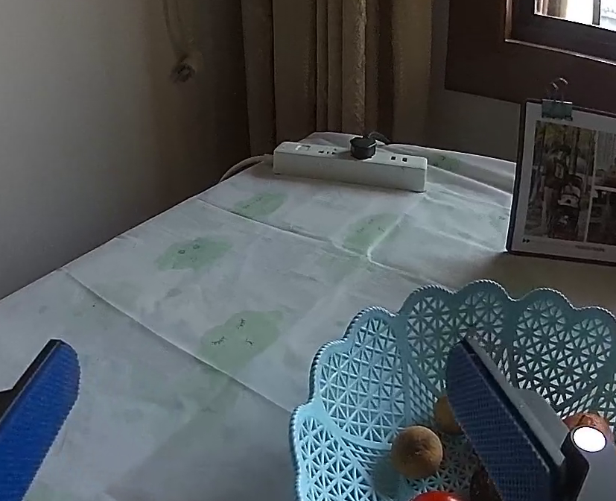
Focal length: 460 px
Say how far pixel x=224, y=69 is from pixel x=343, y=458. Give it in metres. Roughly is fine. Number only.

0.81

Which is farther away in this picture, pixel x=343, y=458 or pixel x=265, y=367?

pixel x=265, y=367

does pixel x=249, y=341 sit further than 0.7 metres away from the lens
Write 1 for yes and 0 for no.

0

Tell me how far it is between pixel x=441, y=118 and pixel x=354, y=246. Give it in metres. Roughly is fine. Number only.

0.59

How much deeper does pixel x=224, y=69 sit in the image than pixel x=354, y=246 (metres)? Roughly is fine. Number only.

0.43

